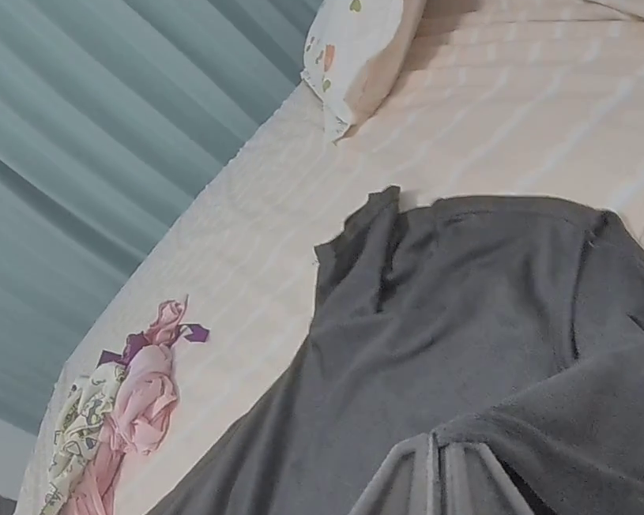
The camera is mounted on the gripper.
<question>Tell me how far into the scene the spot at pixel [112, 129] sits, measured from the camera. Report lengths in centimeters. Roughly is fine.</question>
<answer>Roughly 150 centimeters.</answer>
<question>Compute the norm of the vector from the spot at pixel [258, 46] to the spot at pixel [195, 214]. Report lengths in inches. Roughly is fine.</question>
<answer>Roughly 27 inches.</answer>
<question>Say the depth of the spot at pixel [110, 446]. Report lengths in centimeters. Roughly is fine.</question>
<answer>Roughly 60 centimeters.</answer>
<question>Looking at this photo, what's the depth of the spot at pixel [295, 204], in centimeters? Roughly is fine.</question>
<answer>Roughly 59 centimeters.</answer>
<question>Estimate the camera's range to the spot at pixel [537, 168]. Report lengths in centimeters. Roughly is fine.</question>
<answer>Roughly 28 centimeters.</answer>
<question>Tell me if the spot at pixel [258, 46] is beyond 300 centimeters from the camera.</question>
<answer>No.</answer>
